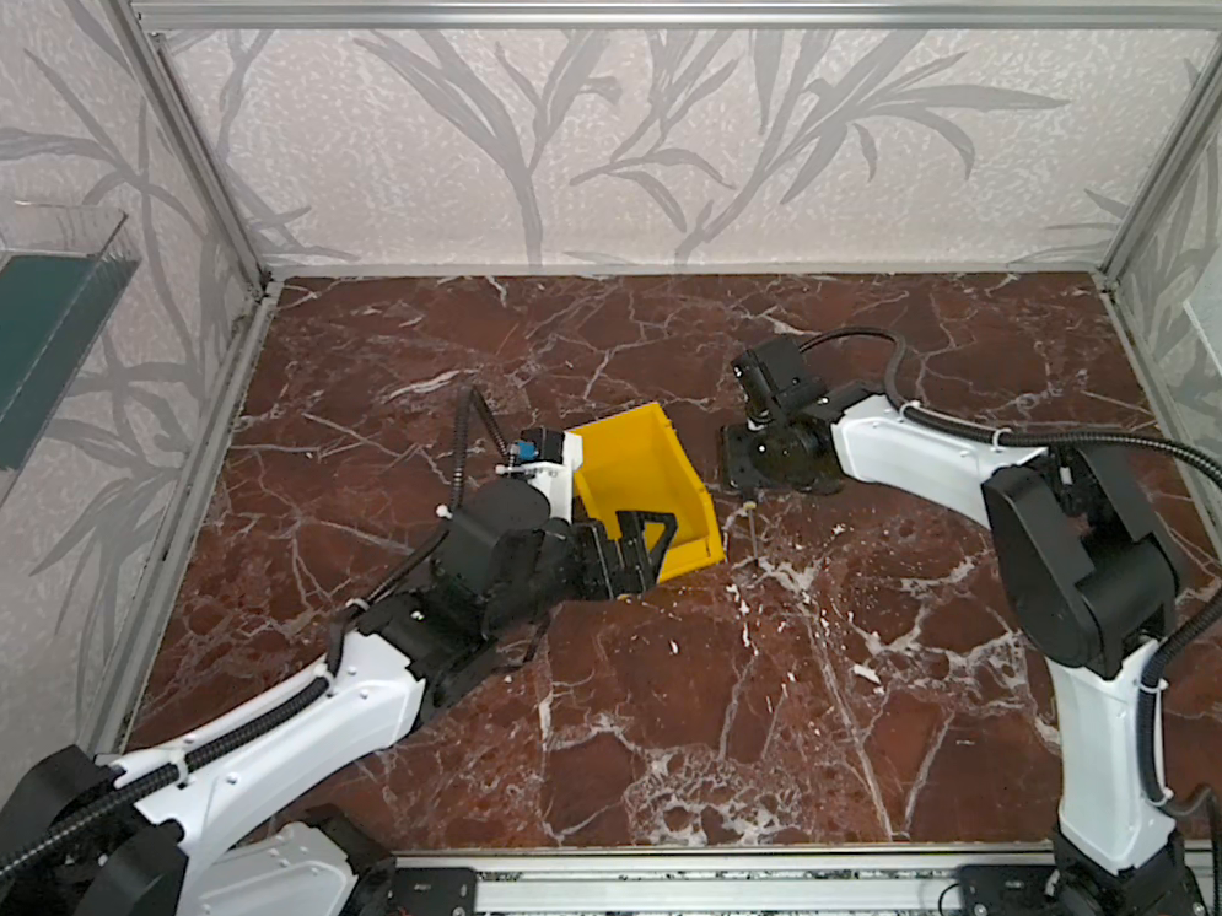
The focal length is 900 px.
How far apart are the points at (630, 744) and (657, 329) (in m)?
0.52
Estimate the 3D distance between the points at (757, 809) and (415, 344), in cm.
67.5
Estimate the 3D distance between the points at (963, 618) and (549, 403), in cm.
52.2
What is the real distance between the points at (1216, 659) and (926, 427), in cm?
49.7
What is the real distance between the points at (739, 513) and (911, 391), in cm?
28.4
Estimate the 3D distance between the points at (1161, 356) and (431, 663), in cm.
103.6
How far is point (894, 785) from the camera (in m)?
0.82
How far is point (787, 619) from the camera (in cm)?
92.5
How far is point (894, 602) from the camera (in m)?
0.94
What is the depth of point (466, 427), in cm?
64.7
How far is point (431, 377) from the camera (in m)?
1.12
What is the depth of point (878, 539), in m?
0.98
